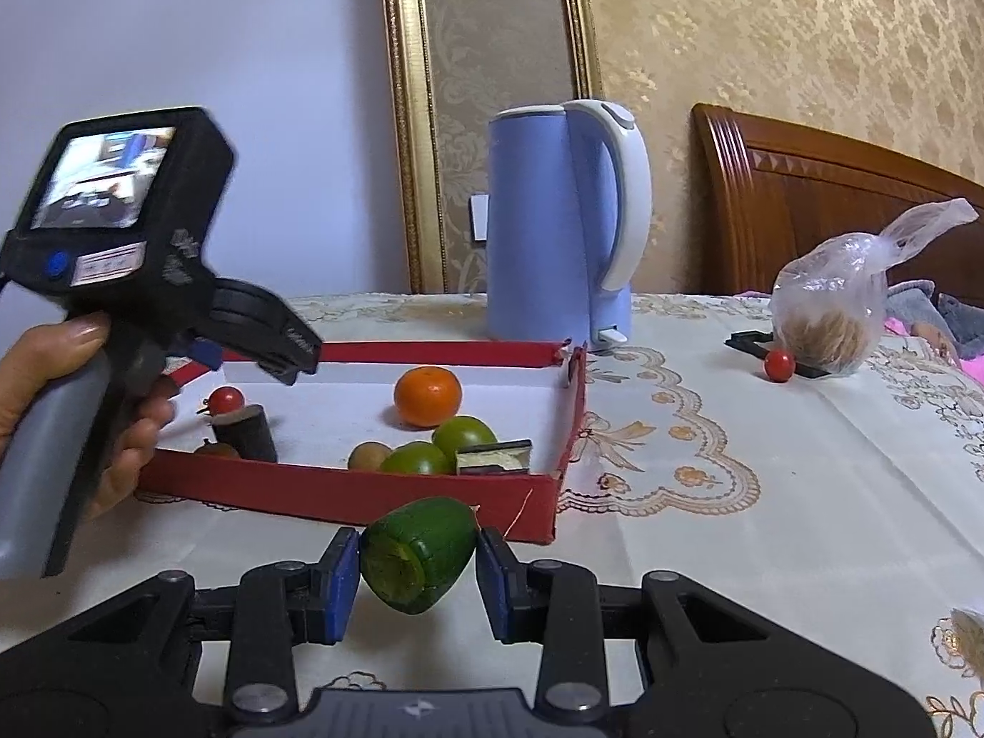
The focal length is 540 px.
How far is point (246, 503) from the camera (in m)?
0.269
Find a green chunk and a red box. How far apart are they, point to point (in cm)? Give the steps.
Green chunk: pixel (413, 554), depth ≈ 12.4 cm
Red box: pixel (520, 505), depth ≈ 22.1 cm
Offset across the image ≈ 4.5 cm
Depth offset = 22.1 − 12.4 = 9.7 cm
Distance = √(offset across the image² + depth offset²) = √(4.5² + 9.7²) = 10.7 cm
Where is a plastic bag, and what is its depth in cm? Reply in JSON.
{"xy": [825, 305], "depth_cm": 33.1}
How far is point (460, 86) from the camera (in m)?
0.874
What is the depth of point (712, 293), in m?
0.981
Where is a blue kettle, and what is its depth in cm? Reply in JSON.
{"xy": [568, 170], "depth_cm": 41.7}
